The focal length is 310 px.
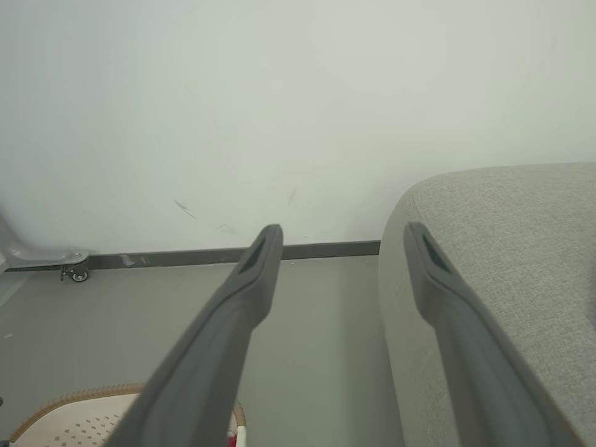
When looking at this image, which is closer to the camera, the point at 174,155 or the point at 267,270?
the point at 267,270

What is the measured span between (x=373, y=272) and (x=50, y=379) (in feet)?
2.32

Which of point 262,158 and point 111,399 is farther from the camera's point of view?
point 262,158

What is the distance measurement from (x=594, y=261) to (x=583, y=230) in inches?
1.73

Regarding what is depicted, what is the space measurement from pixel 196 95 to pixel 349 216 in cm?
42.2

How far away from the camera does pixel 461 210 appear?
331mm

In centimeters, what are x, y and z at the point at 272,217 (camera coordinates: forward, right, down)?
(76.5, -5.8, -1.4)

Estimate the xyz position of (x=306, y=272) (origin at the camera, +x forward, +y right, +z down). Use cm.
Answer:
(78.6, 2.5, 12.5)

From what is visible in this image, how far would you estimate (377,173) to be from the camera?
68.0 cm

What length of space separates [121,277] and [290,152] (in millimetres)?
569

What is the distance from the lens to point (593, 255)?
0.752 ft

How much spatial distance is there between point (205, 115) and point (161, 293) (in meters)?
0.44

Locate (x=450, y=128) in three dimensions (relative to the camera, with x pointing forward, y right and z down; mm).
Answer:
(605, 313, -194)

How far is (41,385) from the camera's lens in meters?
0.63

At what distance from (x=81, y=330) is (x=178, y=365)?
32.70 inches

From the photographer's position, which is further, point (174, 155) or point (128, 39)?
point (174, 155)

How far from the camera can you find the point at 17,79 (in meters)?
0.64

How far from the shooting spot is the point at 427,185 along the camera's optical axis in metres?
0.41

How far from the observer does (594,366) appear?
0.17 meters

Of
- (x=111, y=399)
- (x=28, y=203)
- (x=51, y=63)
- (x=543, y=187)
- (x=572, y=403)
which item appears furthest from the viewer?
(x=28, y=203)

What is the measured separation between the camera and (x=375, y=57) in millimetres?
546

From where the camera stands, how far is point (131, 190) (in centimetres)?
75.9

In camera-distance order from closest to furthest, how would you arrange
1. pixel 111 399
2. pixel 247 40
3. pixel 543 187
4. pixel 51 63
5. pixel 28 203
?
pixel 543 187, pixel 111 399, pixel 247 40, pixel 51 63, pixel 28 203
